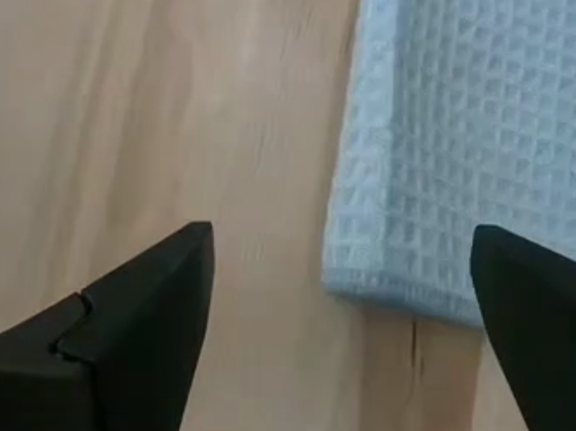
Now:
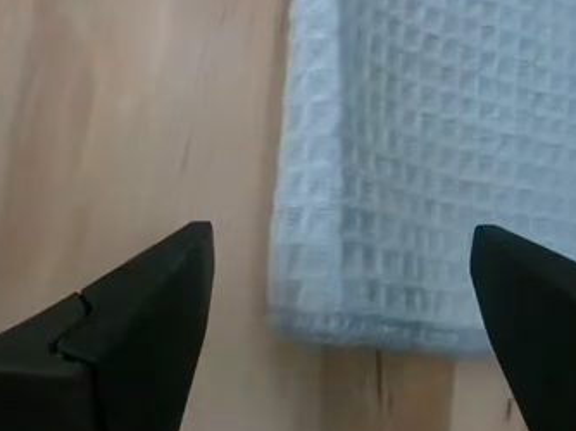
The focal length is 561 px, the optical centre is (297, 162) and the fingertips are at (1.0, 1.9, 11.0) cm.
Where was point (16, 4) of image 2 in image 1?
[137, 9]
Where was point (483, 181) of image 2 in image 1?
[519, 181]
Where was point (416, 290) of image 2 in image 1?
[449, 266]
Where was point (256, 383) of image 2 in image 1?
[308, 331]
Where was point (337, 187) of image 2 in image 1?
[385, 171]
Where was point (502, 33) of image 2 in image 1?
[546, 52]
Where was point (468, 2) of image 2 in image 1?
[515, 23]
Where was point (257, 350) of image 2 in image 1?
[311, 304]
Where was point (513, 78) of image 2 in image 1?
[553, 92]
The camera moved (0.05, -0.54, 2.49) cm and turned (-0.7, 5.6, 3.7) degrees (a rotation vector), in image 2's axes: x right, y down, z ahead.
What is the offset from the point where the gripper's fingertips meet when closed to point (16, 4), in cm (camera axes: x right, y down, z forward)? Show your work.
Same point in image 1: (137, 9)
Lens distortion: small
With the camera's turn undone = (137, 9) rotated by (0.7, -5.6, -3.7) degrees = (65, 9)
Parallax in x = 65 - 16 = 49 px
Pixels from centre = 65 - 297 = -232 px
Depth = (focal length × move right - pixels from centre × move ahead) / parallax = (561 × 0.05 - (-232) × 2.49) / 49 = (28.05 - (-577.68)) / 49 = 605.73 / 49 = 12.4 cm
Right of the camera = (x - centre x) × depth / focal length = (16 - 297) × 12.4 / 561 = -6.2 cm
Down from the camera = (y - centre y) × depth / focal length = (4 - 162) × 12.4 / 561 = -3.5 cm
From the fingertips = (right, down, depth) - fingertips = (-6.2, -3.5, 12.4) - (1.0, 1.9, 11.0) = (-7.2, -5.4, 1.4) cm
Is that point where the fingertips would close? no
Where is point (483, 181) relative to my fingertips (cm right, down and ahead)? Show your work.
Same point in image 1: (519, 181)
Lens distortion: small
With the camera's turn undone = (519, 181) rotated by (0.7, -5.6, -3.7) degrees = (458, 161)
Parallax in x = 458 - 483 = -25 px
Pixels from centre = 458 - 297 = 161 px
Depth = (focal length × move right - pixels from centre × move ahead) / parallax = (561 × 0.05 - 161 × 2.49) / (-25) = (28.05 - 400.89) / (-25) = -372.84 / (-25) = 14.9 cm
Right of the camera = (x - centre x) × depth / focal length = (483 - 297) × 14.9 / 561 = 4.9 cm
Down from the camera = (y - centre y) × depth / focal length = (181 - 162) × 14.9 / 561 = 0.5 cm
From the fingertips = (right, down, depth) - fingertips = (4.9, 0.5, 14.9) - (1.0, 1.9, 11.0) = (3.9, -1.4, 3.9) cm
Is that point where the fingertips would close? no
